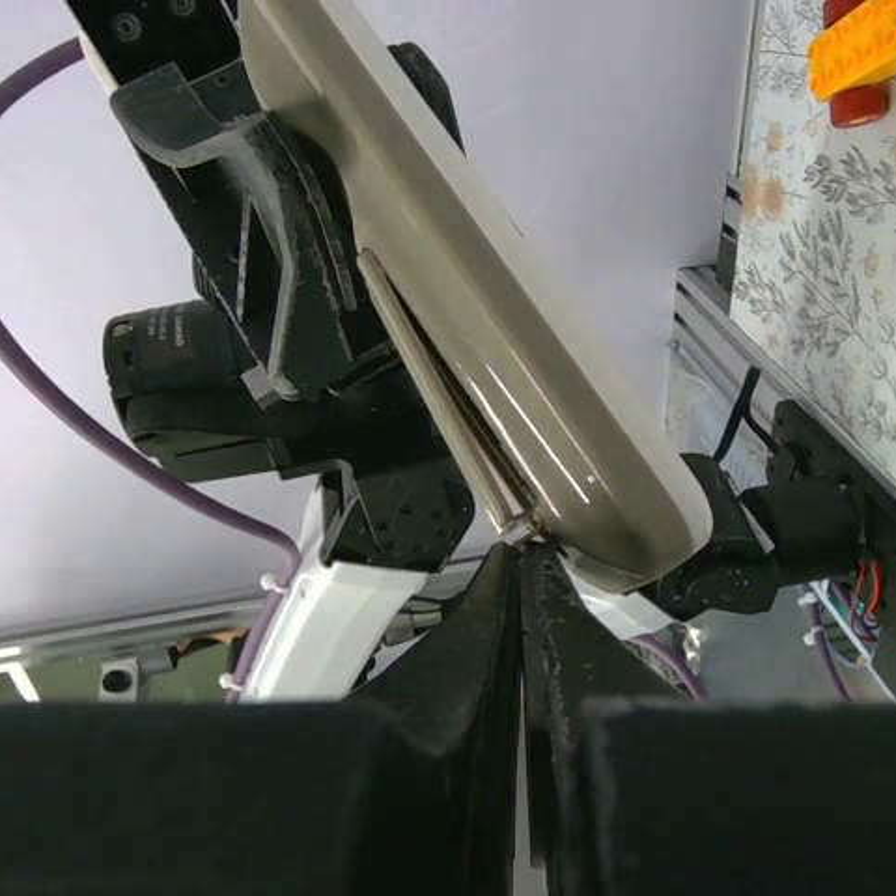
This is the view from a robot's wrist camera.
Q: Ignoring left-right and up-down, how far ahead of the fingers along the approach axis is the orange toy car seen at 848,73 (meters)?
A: 0.316 meters
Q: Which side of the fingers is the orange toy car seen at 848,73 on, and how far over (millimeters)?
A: 158 millimeters right
